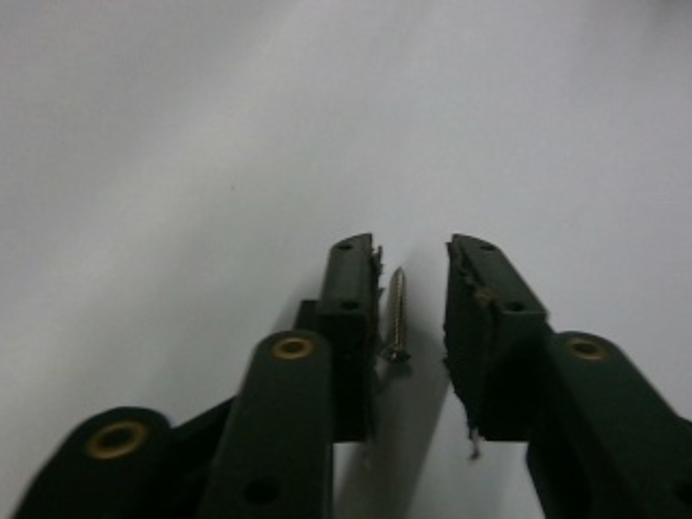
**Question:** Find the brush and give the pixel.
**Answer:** This photo doesn't show any brush.

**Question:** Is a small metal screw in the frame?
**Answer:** yes

